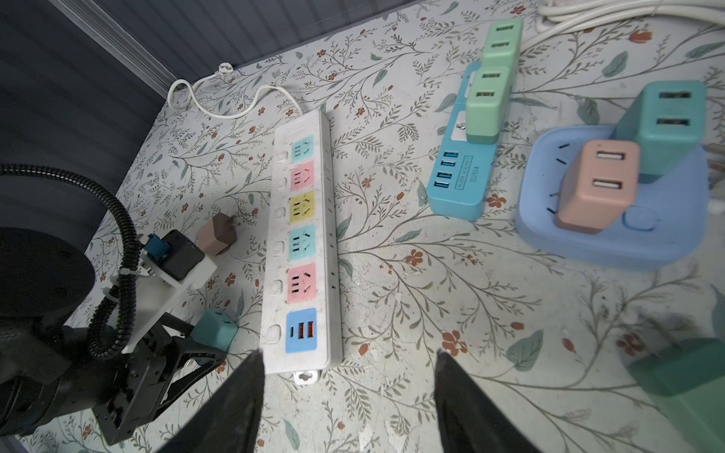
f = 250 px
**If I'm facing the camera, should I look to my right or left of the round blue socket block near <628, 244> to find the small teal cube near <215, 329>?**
right

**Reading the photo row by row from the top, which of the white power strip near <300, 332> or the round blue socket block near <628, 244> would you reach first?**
the round blue socket block

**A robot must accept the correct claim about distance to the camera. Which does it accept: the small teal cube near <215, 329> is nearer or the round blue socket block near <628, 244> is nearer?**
the round blue socket block is nearer

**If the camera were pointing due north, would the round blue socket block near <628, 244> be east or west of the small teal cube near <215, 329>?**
east

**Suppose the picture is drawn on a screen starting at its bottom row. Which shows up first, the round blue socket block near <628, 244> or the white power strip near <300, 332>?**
the white power strip

